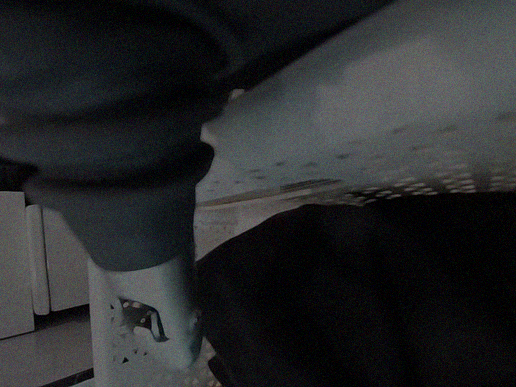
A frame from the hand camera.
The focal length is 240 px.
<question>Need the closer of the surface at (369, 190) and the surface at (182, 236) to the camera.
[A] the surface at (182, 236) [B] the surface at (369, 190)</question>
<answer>A</answer>
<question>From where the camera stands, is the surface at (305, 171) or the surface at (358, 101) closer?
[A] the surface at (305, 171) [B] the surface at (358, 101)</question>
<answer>B</answer>
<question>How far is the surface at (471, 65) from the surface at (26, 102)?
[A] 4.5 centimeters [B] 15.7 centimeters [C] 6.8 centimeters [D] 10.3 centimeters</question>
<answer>C</answer>
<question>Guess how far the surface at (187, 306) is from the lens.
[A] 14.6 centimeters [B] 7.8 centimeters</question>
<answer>B</answer>
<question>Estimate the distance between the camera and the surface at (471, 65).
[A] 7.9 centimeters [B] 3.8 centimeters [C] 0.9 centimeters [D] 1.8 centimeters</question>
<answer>B</answer>
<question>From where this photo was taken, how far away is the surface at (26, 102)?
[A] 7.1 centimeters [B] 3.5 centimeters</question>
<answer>B</answer>
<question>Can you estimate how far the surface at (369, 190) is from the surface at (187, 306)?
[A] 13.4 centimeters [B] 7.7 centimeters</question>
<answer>B</answer>
